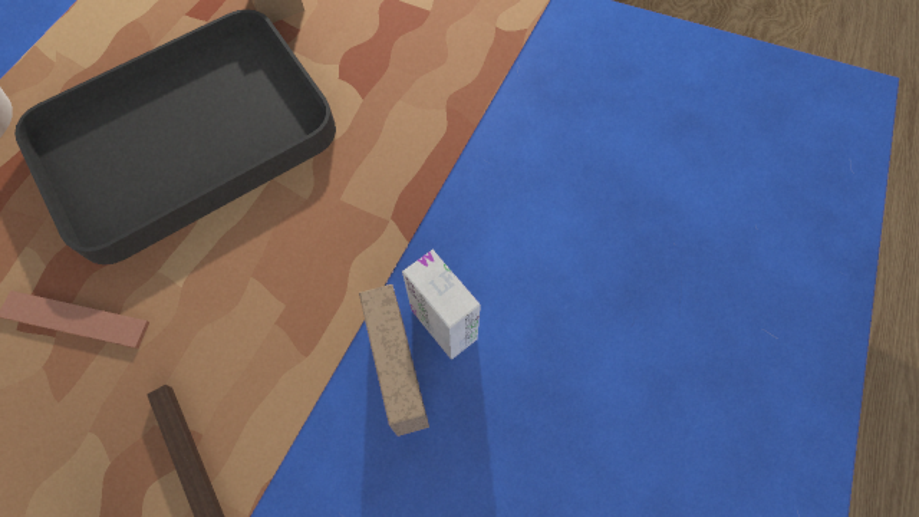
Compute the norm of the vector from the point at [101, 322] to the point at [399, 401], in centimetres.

20.5

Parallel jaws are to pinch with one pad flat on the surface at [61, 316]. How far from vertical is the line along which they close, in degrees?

0

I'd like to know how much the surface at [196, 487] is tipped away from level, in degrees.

1

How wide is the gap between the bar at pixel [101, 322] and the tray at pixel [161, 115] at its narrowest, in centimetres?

3.0

